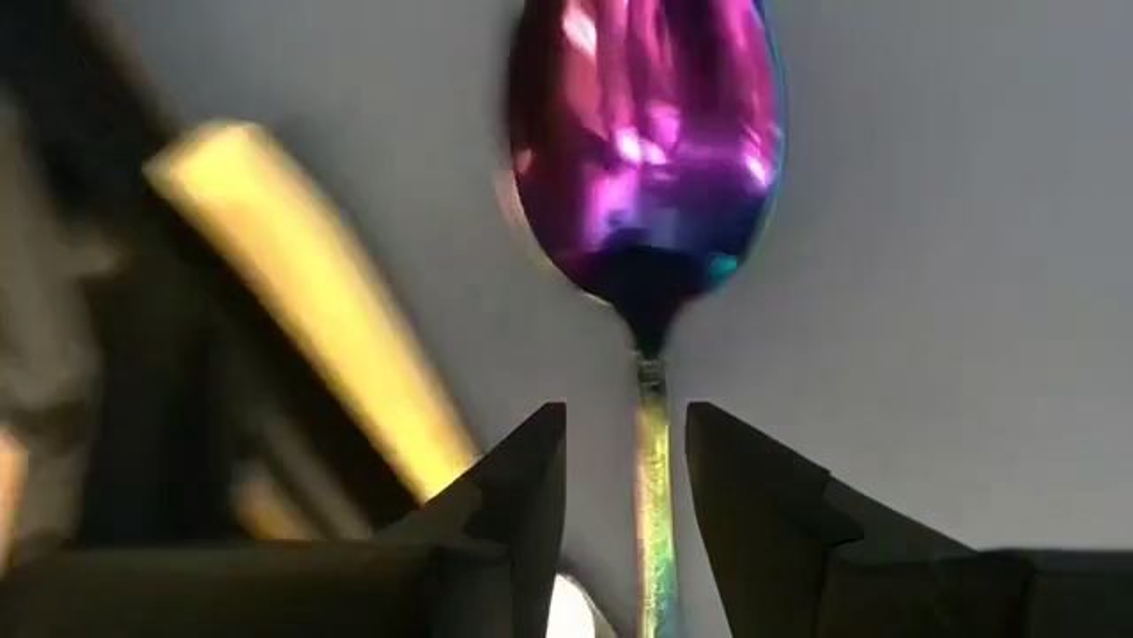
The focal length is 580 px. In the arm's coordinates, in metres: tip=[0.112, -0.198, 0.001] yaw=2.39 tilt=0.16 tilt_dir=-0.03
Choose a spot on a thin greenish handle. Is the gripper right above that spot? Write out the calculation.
Thin greenish handle: at (654, 470)
Spot straight below the gripper: (627, 375)
Offset right in the picture ≈ 0.007 m
Offset up in the picture ≈ -0.026 m
Picture right, in the arm's axes = (cos(yaw), sin(yaw)) = (cos(2.39), sin(2.39)) = (-0.731, 0.683)
Picture up, in the arm's axes = (-sin(yaw), cos(yaw)) = (-0.683, -0.731)
Move = offset right × picture right + offset up × picture up = 0.007 × (-0.731, 0.683) + (-0.026) × (-0.683, -0.731) = (0.013, 0.024) m
New position = tip + move = (0.112, -0.198) + (0.013, 0.024) = (0.125, -0.174) m
Length of the move = √(0.013² + 0.024²) = 0.027 m
Lined up (within 0.02 m)? 0.027 ≥ 0.02, so no
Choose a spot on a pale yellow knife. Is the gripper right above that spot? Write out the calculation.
Pale yellow knife: at (303, 303)
Spot straight below the gripper: (627, 375)
Offset right in the picture ≈ -0.070 m
Offset up in the picture ≈ 0.016 m
Picture right, in the arm's axes = (cos(yaw), sin(yaw)) = (cos(2.39), sin(2.39)) = (-0.731, 0.683)
Picture up, in the arm's axes = (-sin(yaw), cos(yaw)) = (-0.683, -0.731)
Move = offset right × picture right + offset up × picture up = -0.070 × (-0.731, 0.683) + 0.016 × (-0.683, -0.731) = (0.040, -0.060) m
New position = tip + move = (0.112, -0.198) + (0.040, -0.060) = (0.152, -0.258) m
Length of the move = √(0.040² + (-0.060)²) = 0.072 m
Lined up (within 0.02 m)? 0.072 ≥ 0.02, so no
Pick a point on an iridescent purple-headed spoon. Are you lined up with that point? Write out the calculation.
Iridescent purple-headed spoon: at (647, 151)
Spot straight below the gripper: (627, 375)
Offset right in the picture ≈ 0.002 m
Offset up in the picture ≈ 0.049 m
Picture right, in the arm's axes = (cos(yaw), sin(yaw)) = (cos(2.39), sin(2.39)) = (-0.731, 0.683)
Picture up, in the arm's axes = (-sin(yaw), cos(yaw)) = (-0.683, -0.731)
Move = offset right × picture right + offset up × picture up = 0.002 × (-0.731, 0.683) + 0.049 × (-0.683, -0.731) = (-0.035, -0.034) m
New position = tip + move = (0.112, -0.198) + (-0.035, -0.034) = (0.077, -0.232) m
Length of the move = √((-0.035)² + (-0.034)²) = 0.049 m
Lined up (within 0.02 m)? 0.049 ≥ 0.02, so no
